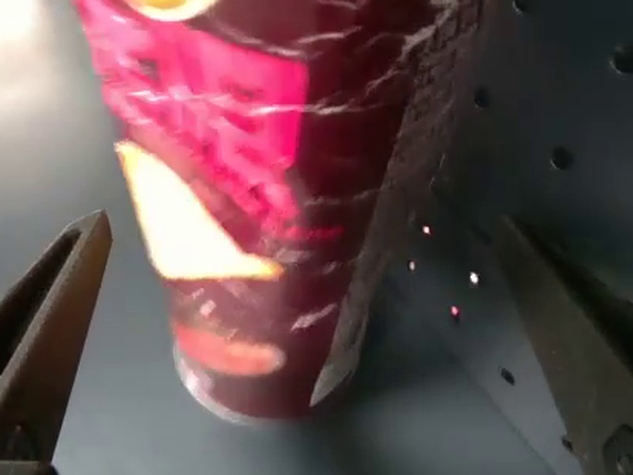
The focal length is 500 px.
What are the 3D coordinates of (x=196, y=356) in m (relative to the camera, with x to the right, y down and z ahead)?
(-0.036, 0.035, 0.145)

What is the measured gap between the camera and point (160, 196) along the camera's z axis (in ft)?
0.333

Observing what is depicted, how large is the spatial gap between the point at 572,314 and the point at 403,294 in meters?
0.122

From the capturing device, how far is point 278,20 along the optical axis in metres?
0.066

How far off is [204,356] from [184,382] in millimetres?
46

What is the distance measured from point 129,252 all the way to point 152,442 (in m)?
0.089

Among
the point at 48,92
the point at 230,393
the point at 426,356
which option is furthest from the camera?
the point at 48,92

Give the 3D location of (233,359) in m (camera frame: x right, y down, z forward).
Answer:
(-0.023, 0.034, 0.135)

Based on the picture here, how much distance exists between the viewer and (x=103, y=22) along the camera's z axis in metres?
0.078

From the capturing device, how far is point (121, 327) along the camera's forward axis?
20.5 centimetres

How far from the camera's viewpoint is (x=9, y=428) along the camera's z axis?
7.0 cm

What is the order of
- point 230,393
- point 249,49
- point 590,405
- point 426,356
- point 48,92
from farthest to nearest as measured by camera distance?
point 48,92
point 426,356
point 230,393
point 590,405
point 249,49

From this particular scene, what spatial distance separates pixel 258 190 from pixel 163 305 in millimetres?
142

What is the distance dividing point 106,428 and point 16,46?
0.897 ft

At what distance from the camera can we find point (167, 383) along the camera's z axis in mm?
192

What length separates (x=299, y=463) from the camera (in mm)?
179

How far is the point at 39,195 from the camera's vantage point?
247 millimetres

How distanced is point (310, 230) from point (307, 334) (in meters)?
0.040

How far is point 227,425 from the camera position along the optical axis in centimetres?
18.5

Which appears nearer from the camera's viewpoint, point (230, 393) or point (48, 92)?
point (230, 393)

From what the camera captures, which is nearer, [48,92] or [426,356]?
[426,356]

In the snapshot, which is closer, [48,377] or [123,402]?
[48,377]

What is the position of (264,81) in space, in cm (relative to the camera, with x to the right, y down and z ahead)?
(-0.8, -2.3, 7.2)
